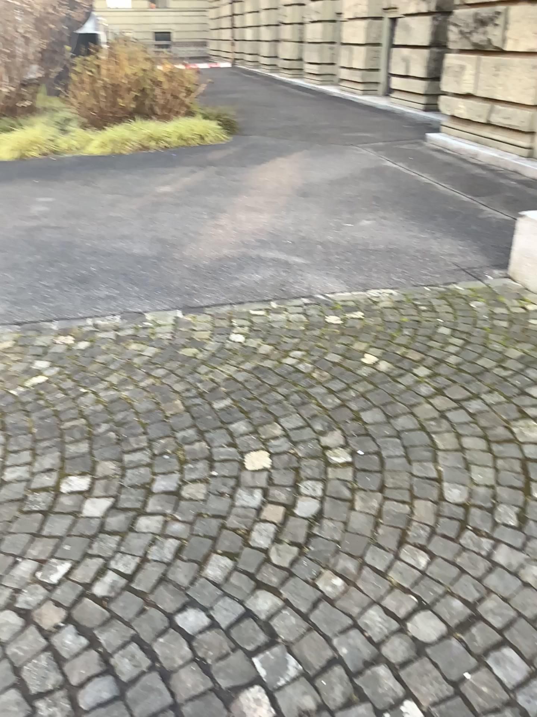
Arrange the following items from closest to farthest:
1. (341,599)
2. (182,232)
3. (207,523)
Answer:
1. (341,599)
2. (207,523)
3. (182,232)

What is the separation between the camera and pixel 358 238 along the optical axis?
4.65 m

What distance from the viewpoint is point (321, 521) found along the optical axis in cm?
197

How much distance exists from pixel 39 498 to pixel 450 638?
1396 mm

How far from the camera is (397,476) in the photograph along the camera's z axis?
7.07 ft

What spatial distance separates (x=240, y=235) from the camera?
477 cm

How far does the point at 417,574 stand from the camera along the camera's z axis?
1761 mm

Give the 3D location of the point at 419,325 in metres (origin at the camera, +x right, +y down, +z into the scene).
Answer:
(0.84, -0.14, 3.27)

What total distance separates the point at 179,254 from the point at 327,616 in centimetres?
300

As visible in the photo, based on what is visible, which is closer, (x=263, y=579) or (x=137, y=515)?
(x=263, y=579)

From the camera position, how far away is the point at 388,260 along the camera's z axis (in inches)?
165

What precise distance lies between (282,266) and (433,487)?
2317 mm

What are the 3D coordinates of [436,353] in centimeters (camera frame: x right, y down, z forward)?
(85, 1, 298)

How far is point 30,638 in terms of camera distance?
1.59m

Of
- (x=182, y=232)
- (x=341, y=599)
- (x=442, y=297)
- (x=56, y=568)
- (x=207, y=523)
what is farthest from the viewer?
(x=182, y=232)

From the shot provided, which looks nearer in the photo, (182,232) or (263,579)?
(263,579)

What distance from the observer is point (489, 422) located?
2.42 m

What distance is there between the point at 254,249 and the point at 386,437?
2393 millimetres

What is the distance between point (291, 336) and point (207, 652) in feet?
6.04

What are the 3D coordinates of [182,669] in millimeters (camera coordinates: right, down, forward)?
(-218, 811, 1515)

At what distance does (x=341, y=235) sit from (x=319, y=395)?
93.8 inches

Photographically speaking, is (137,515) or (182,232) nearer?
(137,515)

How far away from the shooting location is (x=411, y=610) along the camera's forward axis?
165 cm
